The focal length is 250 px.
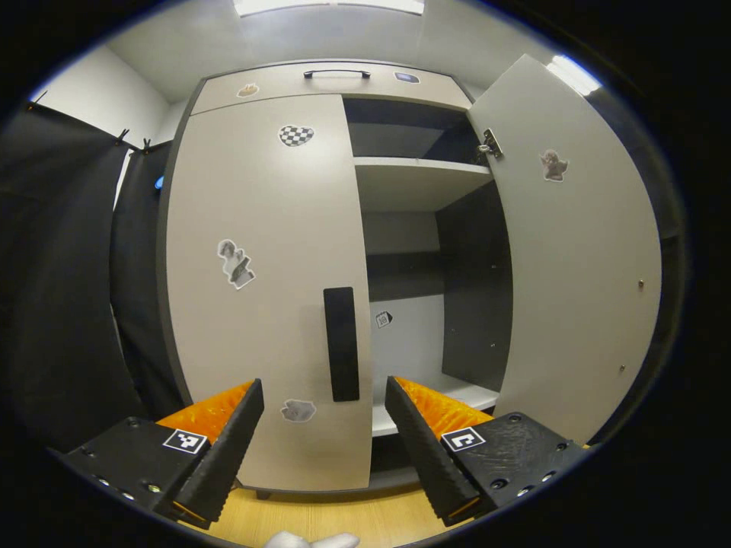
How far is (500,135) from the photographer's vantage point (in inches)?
10.62

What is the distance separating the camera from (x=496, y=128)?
0.27 meters

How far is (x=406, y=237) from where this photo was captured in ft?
1.95

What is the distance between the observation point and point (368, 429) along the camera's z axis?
0.899ft

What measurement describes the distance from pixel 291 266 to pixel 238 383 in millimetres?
182

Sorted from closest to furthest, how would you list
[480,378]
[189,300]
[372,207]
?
[189,300]
[480,378]
[372,207]

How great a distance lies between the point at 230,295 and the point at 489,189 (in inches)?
17.12

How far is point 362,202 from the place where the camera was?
486 mm

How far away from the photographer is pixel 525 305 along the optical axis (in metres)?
0.30

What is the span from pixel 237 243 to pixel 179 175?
0.15 m

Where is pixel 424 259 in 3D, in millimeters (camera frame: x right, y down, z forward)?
(150, -40, 601)

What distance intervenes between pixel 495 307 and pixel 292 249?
13.90 inches

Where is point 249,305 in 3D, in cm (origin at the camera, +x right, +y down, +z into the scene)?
(-13.0, 4.1, 24.9)

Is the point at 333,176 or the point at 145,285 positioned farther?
the point at 145,285

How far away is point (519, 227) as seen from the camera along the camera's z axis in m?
0.29

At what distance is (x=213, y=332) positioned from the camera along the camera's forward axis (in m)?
0.24

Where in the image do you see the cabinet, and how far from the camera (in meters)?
(269, 251), 0.256 meters

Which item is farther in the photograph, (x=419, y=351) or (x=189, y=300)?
(x=419, y=351)
